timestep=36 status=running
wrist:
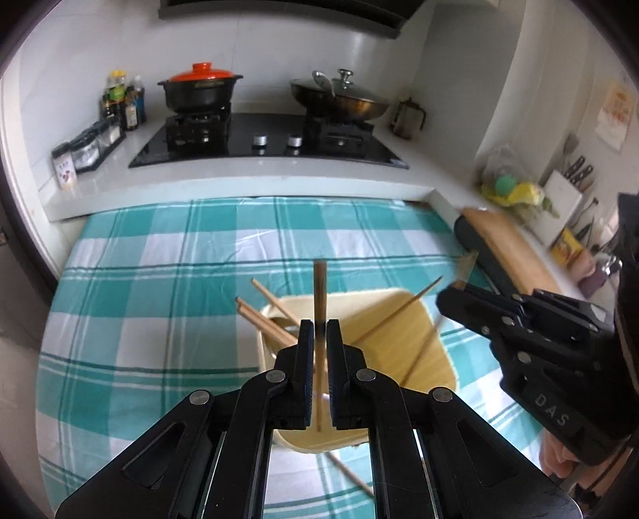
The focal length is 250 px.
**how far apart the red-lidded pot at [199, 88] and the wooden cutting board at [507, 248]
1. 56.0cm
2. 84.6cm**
2. 84.6cm

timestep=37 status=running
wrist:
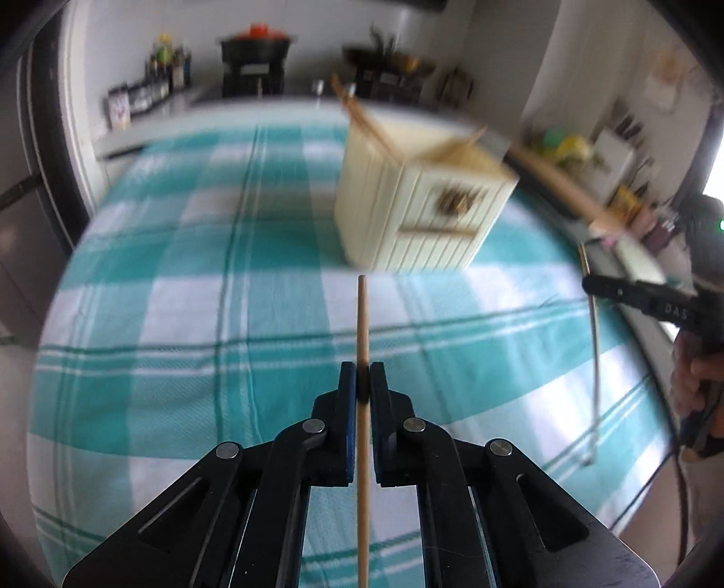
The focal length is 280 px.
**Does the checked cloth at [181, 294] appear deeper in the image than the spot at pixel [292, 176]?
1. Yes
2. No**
2. No

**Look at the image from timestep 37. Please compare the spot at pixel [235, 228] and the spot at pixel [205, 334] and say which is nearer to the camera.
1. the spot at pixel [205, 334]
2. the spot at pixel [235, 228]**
1. the spot at pixel [205, 334]

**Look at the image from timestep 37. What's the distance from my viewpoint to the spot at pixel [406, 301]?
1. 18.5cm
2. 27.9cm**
2. 27.9cm

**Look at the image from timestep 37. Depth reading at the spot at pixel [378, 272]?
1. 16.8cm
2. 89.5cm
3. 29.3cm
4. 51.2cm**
3. 29.3cm

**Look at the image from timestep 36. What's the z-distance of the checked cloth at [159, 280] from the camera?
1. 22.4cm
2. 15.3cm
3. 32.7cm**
3. 32.7cm

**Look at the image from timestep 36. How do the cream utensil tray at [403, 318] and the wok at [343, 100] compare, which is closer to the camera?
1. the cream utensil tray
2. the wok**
1. the cream utensil tray

